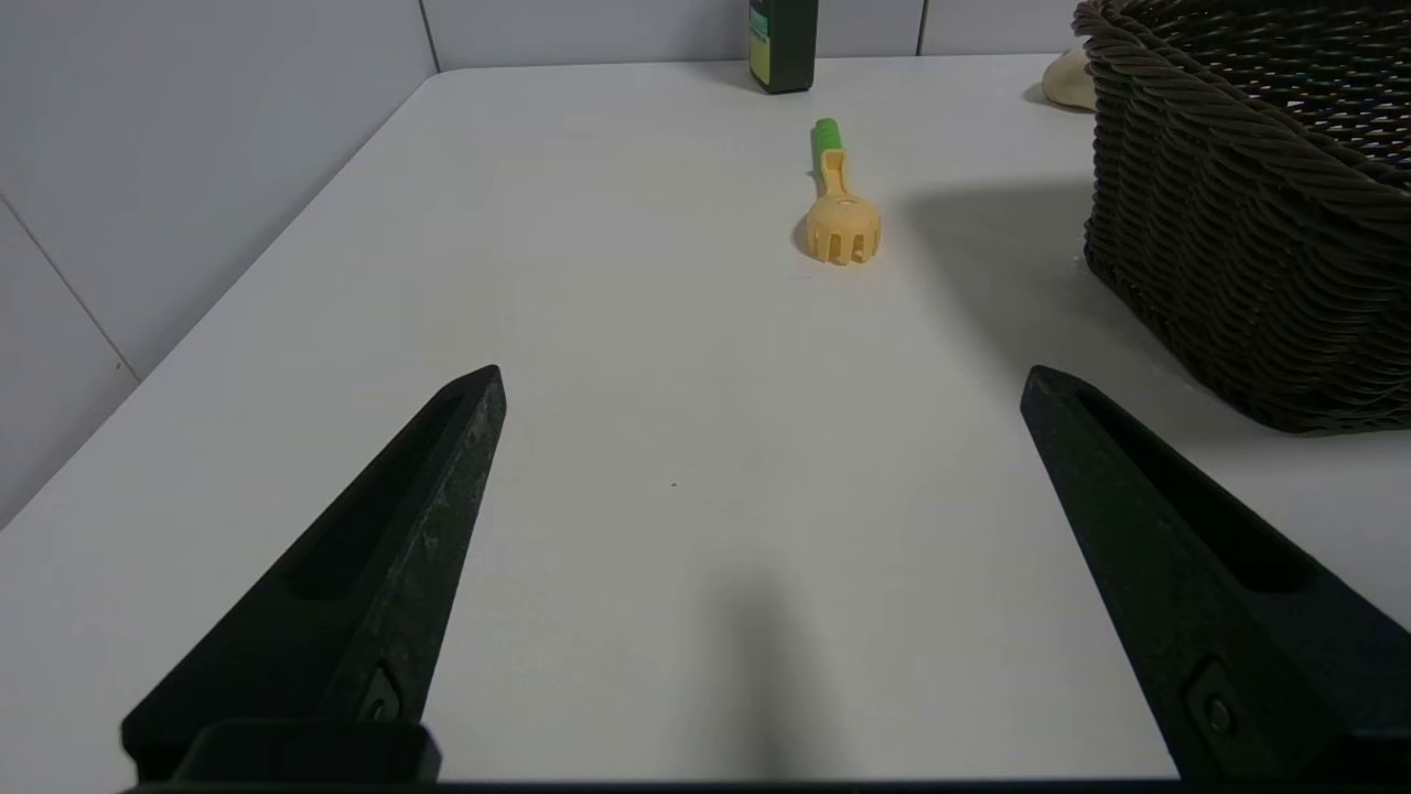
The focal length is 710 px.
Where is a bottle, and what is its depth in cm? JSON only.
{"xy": [772, 70], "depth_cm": 51.6}
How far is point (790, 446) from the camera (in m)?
0.270
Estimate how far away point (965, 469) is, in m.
0.259
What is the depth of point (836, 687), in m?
0.205
